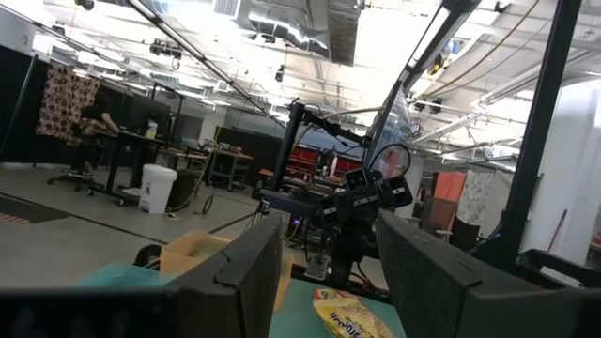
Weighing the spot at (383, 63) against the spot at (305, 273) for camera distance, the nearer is the spot at (305, 273).
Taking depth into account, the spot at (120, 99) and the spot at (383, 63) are 348 centimetres apart.
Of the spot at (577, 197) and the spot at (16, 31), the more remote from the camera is the spot at (16, 31).
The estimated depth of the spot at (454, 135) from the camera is 470 centimetres.
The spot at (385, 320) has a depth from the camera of 60 centimetres.
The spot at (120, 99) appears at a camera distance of 393 centimetres.
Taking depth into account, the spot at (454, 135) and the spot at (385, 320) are 472 centimetres apart.
